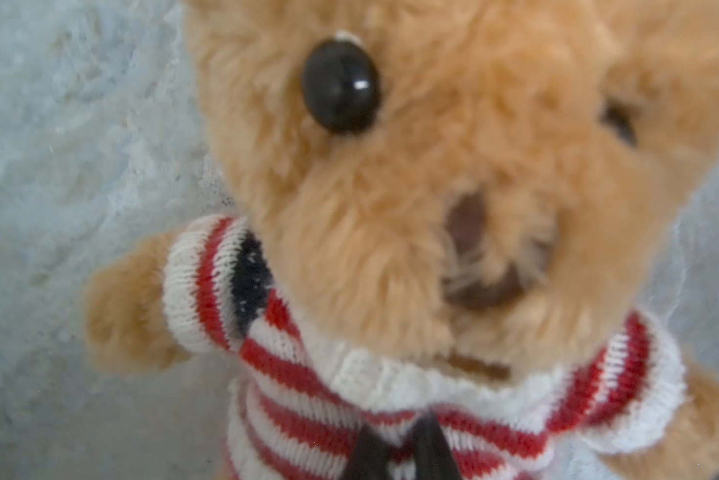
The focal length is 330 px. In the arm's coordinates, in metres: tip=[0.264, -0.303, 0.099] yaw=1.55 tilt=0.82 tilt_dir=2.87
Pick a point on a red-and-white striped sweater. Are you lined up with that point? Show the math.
Red-and-white striped sweater: pixel (213, 301)
Where the gripper would land if lowered vertically: (352, 387)
Gap right in the picture ≈ -0.053 m
Gap up in the picture ≈ 0.031 m
Picture right, in the arm's axes = (cos(yaw), sin(yaw)) = (cos(1.55), sin(1.55)) = (0.021, 1.000)
Picture up, in the arm's axes = (-sin(yaw), cos(yaw)) = (-1.000, 0.021)
Move = gap right * picture right + gap up * picture up = -0.053 * (0.021, 1.000) + 0.031 * (-1.000, 0.021) = (-0.032, -0.052) m
Goal = tip + move = (0.264, -0.303) + (-0.032, -0.052) = (0.232, -0.355) m
Distance to move = sqrt((-0.032)^2 + (-0.052)^2) = 0.061 m
Lined up (within 0.02 m)? 0.061 >= 0.02, so no
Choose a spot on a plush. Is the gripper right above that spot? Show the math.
Plush: pixel (479, 89)
Where the gripper would land if lowered vertically: (352, 387)
Gap right in the picture ≈ -0.002 m
Gap up in the picture ≈ 0.057 m
Picture right, in the arm's axes = (cos(yaw), sin(yaw)) = (cos(1.55), sin(1.55)) = (0.021, 1.000)
Picture up, in the arm's axes = (-sin(yaw), cos(yaw)) = (-1.000, 0.021)
Move = gap right * picture right + gap up * picture up = -0.002 * (0.021, 1.000) + 0.057 * (-1.000, 0.021) = (-0.057, -0.001) m
Goal = tip + move = (0.264, -0.303) + (-0.057, -0.001) = (0.207, -0.304) m
Distance to move = sqrt((-0.057)^2 + (-0.001)^2) = 0.057 m
Lined up (within 0.02 m)? 0.057 >= 0.02, so no
